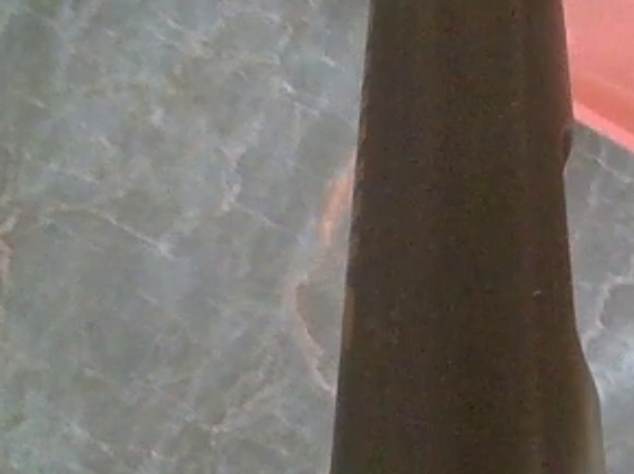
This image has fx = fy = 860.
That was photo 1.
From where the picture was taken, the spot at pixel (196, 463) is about 28.8 centimeters away.
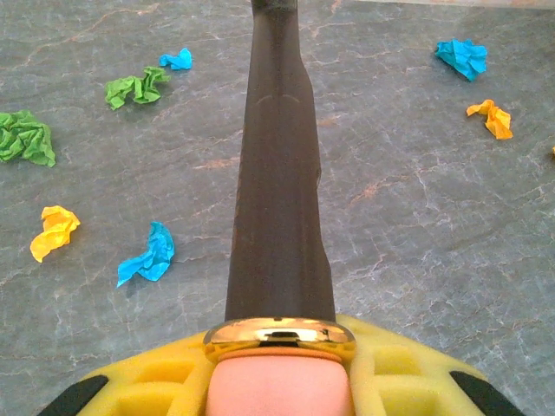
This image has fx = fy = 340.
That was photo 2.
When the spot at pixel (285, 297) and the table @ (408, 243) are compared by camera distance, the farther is the table @ (408, 243).
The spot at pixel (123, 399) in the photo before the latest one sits 28.8 centimeters from the camera.
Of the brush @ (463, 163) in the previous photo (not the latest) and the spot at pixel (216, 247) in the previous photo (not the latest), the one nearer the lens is the brush @ (463, 163) in the previous photo (not the latest).
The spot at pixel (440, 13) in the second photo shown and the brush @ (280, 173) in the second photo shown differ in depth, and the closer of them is the brush @ (280, 173) in the second photo shown.
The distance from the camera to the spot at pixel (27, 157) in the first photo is 27.3 centimeters.
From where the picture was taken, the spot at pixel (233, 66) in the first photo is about 25.0 centimeters away.
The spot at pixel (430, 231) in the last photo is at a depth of 34.2 centimeters.
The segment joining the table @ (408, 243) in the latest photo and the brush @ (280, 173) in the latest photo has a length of 28.8 centimeters.
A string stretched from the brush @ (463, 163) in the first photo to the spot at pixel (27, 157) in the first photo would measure 21.8 centimeters.
